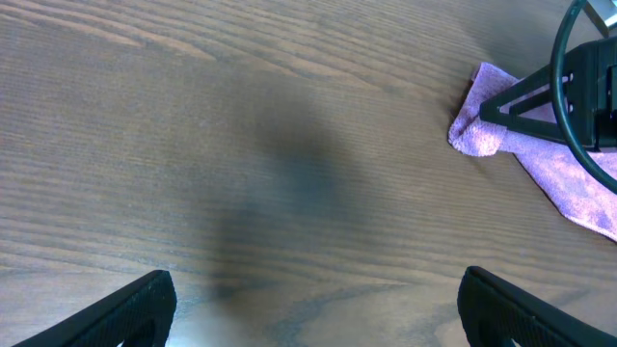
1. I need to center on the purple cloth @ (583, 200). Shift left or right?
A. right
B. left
A.
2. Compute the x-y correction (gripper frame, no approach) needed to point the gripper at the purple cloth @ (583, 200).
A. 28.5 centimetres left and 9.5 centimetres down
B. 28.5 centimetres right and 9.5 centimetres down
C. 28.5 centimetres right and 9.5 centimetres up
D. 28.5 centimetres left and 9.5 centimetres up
B.
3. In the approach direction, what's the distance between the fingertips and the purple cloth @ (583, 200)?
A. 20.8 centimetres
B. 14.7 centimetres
A.
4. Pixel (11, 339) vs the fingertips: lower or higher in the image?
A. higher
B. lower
B.
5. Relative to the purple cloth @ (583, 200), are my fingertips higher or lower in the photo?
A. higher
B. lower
B.
